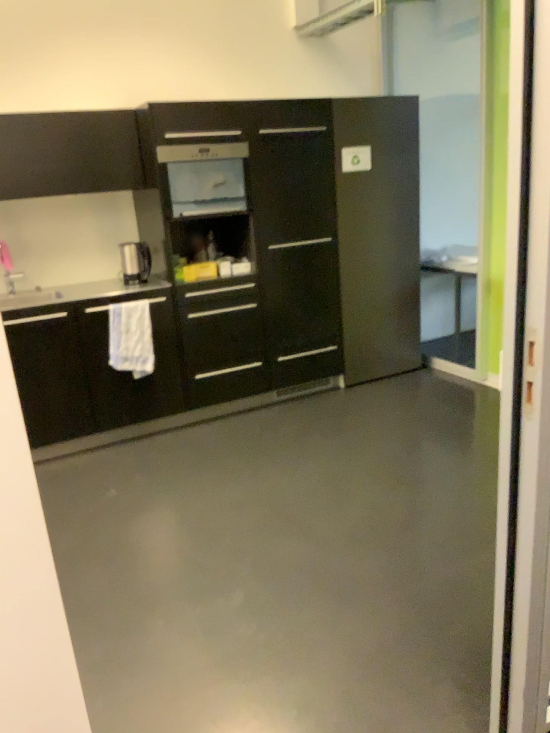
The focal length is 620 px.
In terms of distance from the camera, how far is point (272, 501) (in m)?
2.84

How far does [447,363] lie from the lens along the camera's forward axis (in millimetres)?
4367

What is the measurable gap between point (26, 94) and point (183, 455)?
2.26 meters

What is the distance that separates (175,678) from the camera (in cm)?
186

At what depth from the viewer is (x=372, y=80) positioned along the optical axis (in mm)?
4496

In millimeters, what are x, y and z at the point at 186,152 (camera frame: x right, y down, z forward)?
(-489, -1155, 3438)

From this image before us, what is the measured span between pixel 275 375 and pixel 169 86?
77.1 inches

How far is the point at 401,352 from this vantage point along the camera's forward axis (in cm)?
443

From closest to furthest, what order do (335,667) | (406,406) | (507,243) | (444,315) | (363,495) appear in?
(507,243)
(335,667)
(363,495)
(406,406)
(444,315)

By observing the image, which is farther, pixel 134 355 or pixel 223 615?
pixel 134 355

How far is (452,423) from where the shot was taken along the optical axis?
11.5 feet

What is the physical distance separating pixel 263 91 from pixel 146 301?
1.72 meters

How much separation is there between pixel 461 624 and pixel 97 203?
3135 mm

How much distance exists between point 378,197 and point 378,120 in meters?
0.48

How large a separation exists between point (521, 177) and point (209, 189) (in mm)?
2621

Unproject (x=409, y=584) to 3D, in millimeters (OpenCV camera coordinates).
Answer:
(484, 804, 2193)

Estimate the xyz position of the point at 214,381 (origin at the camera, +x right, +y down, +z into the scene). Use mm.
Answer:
(-369, 140, 3850)

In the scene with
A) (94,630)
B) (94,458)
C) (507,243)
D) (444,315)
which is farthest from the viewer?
(444,315)

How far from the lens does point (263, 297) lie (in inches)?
152

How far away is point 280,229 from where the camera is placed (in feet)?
12.5

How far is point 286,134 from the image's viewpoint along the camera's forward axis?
12.1 feet

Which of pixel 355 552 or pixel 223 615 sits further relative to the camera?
pixel 355 552

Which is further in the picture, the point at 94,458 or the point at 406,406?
the point at 406,406
